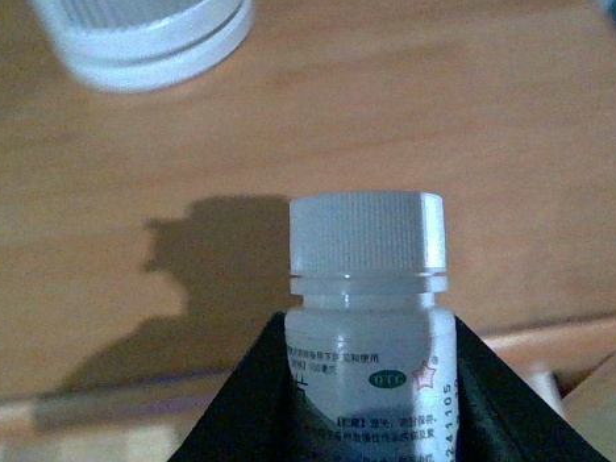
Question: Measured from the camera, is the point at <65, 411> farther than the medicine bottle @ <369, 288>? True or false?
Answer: True.

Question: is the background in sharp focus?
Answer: no, the background looks quite blurry.

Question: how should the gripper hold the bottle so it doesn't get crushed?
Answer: gently, around its sides

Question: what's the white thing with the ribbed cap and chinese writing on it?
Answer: a medicine bottle

